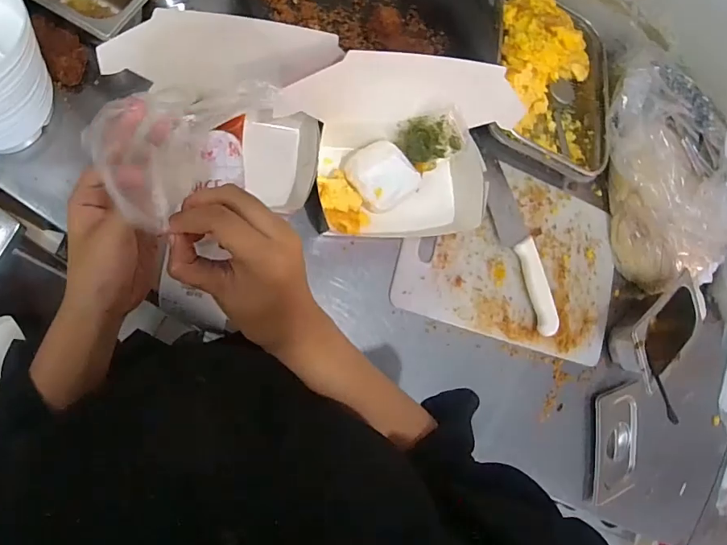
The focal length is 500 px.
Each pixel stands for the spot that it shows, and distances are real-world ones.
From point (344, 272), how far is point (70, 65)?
414 mm

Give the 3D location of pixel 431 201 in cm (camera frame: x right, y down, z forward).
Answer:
(8.6, -8.5, 61.0)

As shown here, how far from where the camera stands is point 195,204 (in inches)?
10.99

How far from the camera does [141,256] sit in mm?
301

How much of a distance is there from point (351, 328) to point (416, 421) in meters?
0.212

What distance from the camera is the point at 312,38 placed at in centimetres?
42.8

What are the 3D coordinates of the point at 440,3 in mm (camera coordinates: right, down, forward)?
(132, -371, 631)

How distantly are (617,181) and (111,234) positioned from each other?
0.702 m

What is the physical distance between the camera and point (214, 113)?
312 millimetres

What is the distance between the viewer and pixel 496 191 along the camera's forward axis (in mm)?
650

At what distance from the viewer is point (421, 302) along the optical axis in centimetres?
59.9

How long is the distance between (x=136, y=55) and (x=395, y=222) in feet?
1.142

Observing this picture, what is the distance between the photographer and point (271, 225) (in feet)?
0.932

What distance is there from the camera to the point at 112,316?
294mm

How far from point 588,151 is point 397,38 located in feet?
1.113

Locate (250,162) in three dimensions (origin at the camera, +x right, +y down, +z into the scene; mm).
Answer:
(-130, -129, 556)

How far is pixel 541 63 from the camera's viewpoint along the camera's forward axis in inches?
23.81

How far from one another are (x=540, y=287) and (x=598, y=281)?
5.76 inches
